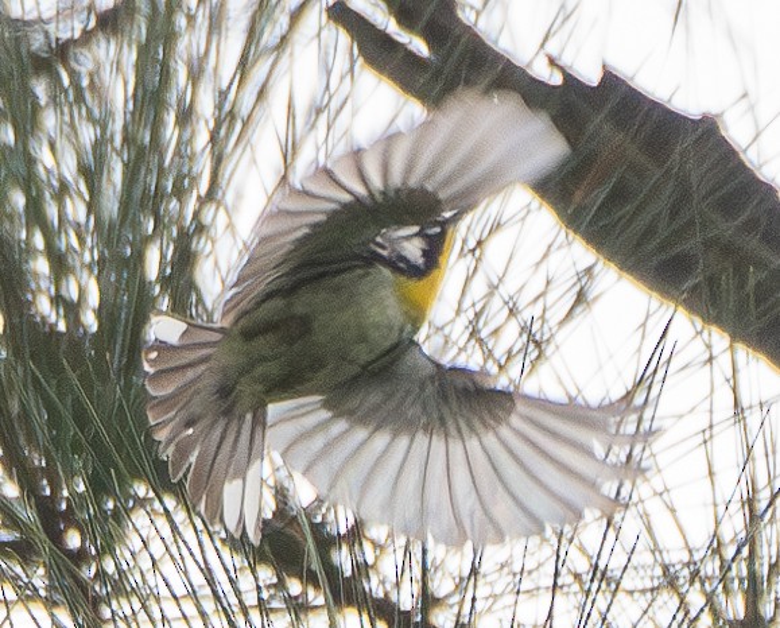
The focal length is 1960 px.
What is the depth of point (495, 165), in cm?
38.6
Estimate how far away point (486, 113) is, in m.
0.367
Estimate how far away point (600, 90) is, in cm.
38.7
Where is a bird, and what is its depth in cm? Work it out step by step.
Pixel: (369, 359)
Endpoints: (256, 541), (462, 88)
Apparent size = sqrt((462 - 256)**2 + (541 - 88)**2) = 498 px
Actual size ~ 10.8 cm
Depth = focal length * actual size / apparent size = 1960 * 10.8 / 498 = 42.5 cm
